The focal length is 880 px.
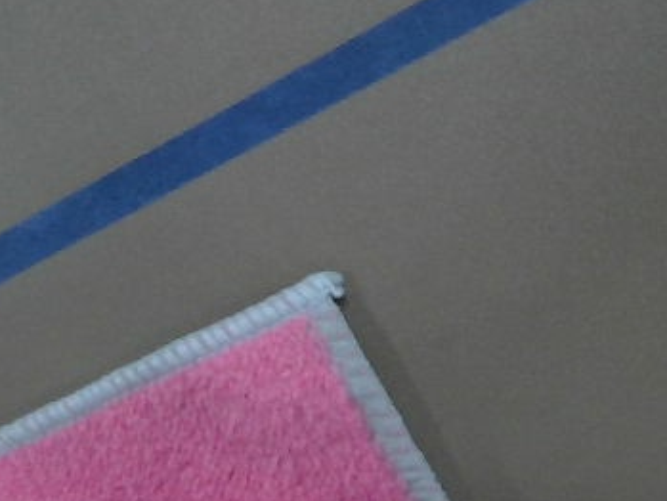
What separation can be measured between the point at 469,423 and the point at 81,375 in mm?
84

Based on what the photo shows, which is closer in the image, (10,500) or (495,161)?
(495,161)

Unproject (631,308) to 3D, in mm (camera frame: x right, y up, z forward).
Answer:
(56, -11, 175)

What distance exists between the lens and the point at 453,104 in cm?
17.6

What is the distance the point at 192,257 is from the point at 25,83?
55 millimetres

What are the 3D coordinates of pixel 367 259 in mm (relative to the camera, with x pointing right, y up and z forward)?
(7, -2, 183)

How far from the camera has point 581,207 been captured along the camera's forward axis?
0.17 meters

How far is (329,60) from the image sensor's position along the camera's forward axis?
0.18 meters

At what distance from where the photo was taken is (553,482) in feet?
0.59

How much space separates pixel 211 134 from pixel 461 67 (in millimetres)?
53

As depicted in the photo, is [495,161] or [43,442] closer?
[495,161]

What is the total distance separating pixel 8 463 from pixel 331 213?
0.09 m

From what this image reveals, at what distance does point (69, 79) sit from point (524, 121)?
3.84 inches

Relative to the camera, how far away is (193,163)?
0.19 meters

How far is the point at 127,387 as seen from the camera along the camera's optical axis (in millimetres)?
193

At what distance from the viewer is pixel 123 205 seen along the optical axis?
0.19 m

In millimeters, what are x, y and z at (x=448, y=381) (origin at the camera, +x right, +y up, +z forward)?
(23, -26, 183)

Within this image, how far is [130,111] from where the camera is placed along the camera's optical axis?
18.8 centimetres

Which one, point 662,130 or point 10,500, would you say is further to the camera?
point 10,500

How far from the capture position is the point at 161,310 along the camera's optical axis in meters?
0.19

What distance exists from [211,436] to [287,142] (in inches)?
2.56
